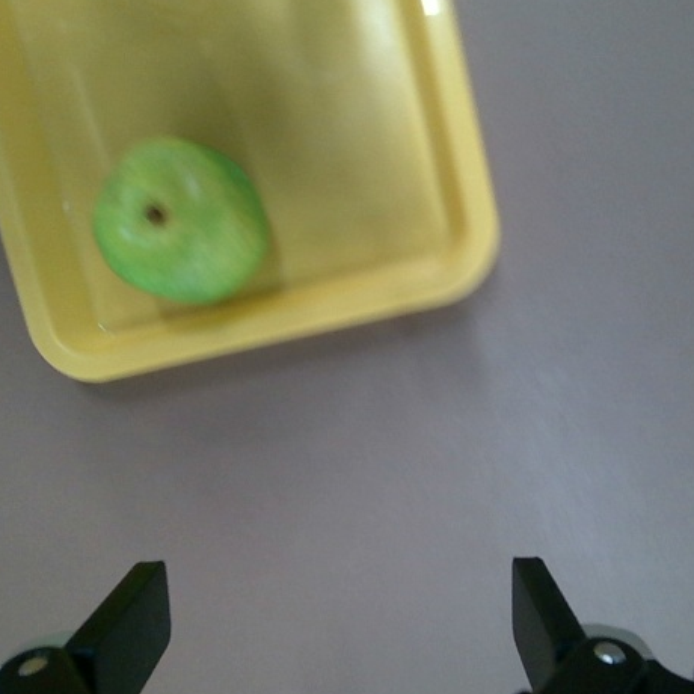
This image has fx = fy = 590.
**Question:** Closer to the TCP: the yellow tray at (337,97) or the green fruit at (180,214)? Return JSON.
**Answer:** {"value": "green fruit"}

